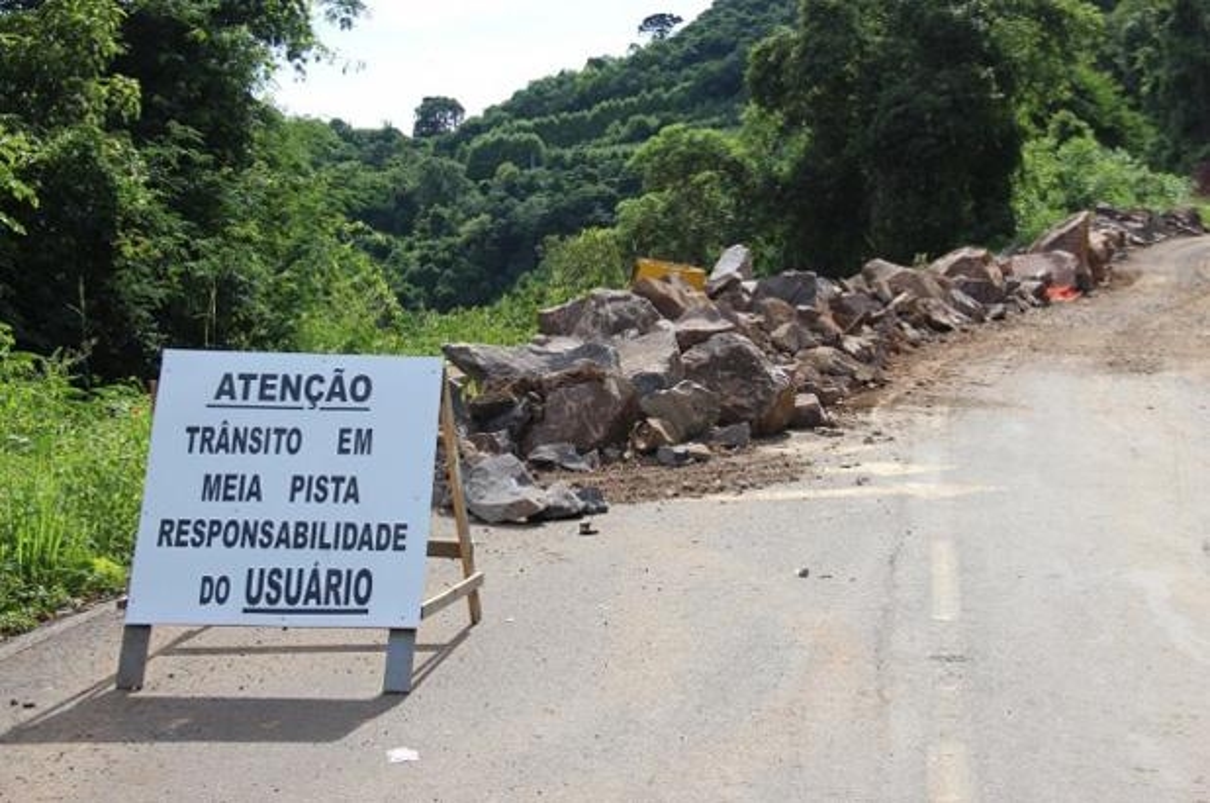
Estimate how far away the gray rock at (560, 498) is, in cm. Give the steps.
Opposite edges: (540, 512), (585, 512)
Real size ≈ 29.2 cm
Size in the image = 585 − 540 = 45 px
Focal length ≈ 1410 px
Distance from the camera = focal length × real size ÷ size in the image = 1410 × 29.2 ÷ 45 = 914.9 cm
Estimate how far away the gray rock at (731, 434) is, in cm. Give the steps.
Opposite edges: (706, 440), (751, 433)
Real size ≈ 37.2 cm
Size in the image = √((751 − 706)² + (440 − 433)²) = 46 px
Distance from the camera = focal length × real size ÷ size in the image = 1410 × 37.2 ÷ 46 = 1140.3 cm
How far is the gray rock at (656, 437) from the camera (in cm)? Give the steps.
Opposite edges: (629, 438), (675, 438)
Real size ≈ 36.6 cm
Size in the image = 675 − 629 = 46 px
Distance from the camera = focal length × real size ÷ size in the image = 1410 × 36.6 ÷ 46 = 1121.9 cm
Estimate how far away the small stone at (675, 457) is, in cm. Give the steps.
Opposite edges: (656, 457), (690, 454)
Real size ≈ 26.8 cm
Size in the image = √((690 − 656)² + (457 − 454)²) = 34 px
Distance from the camera = focal length × real size ÷ size in the image = 1410 × 26.8 ÷ 34 = 1111.4 cm
